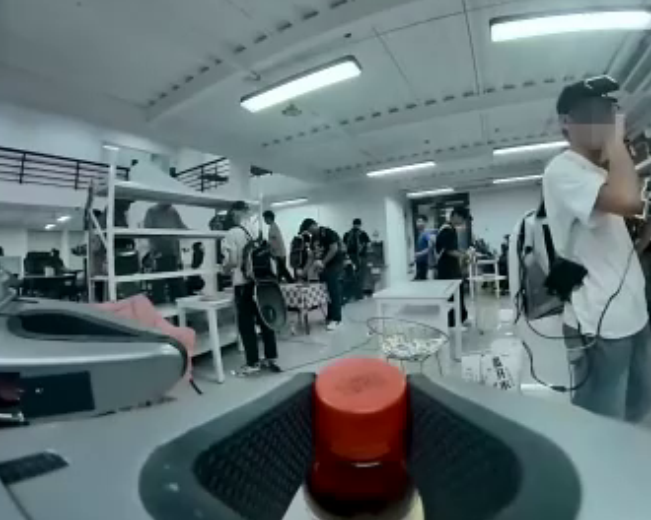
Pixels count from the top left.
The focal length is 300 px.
Operator: Give the depth of the spot at pixel [182, 75] relative to the camera. (in centimeters) Roughly is fine. Just the number.
Robot: 261
Operator: Give the depth of the spot at pixel [383, 52] relative to the camera. (in centimeters) Roughly is fine. Just the number.
Robot: 235
Operator: Give the depth of the spot at pixel [320, 40] relative to the camera. (in centimeters) Roughly is fine. Just the number.
Robot: 195
Operator: Give the depth of the spot at pixel [533, 146] relative to the camera. (in centimeters) Roughly is fine. Just the number.
Robot: 375
Operator: Give the depth of the spot at pixel [273, 156] relative to the camera. (in centimeters) Roughly is fine. Just the number.
Robot: 495
